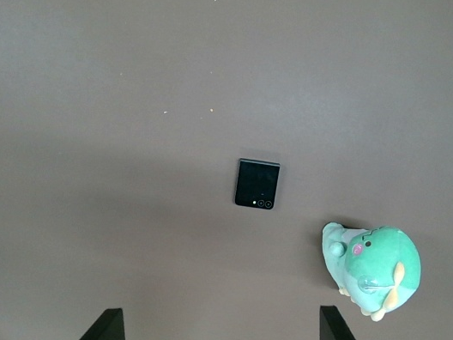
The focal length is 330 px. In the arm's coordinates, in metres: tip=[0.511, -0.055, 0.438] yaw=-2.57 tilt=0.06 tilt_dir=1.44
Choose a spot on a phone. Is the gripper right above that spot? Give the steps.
Phone: at (257, 175)
Where the gripper would land: (244, 186)
Offset right in the picture ≈ 0.025 m
Offset up in the picture ≈ 0.020 m
Picture right, in the arm's axes = (cos(yaw), sin(yaw)) = (cos(-2.57), sin(-2.57)) = (-0.841, -0.541)
Picture up, in the arm's axes = (-sin(yaw), cos(yaw)) = (0.541, -0.841)
Move = offset right × picture right + offset up × picture up = 0.025 × (-0.841, -0.541) + 0.020 × (0.541, -0.841) = (-0.010, -0.030) m
New position = tip + move = (0.511, -0.055) + (-0.010, -0.030) = (0.501, -0.085) m
Length of the move = √((-0.010)² + (-0.030)²) = 0.032 m
Lined up (within 0.02 m)? 0.032 ≥ 0.02, so no
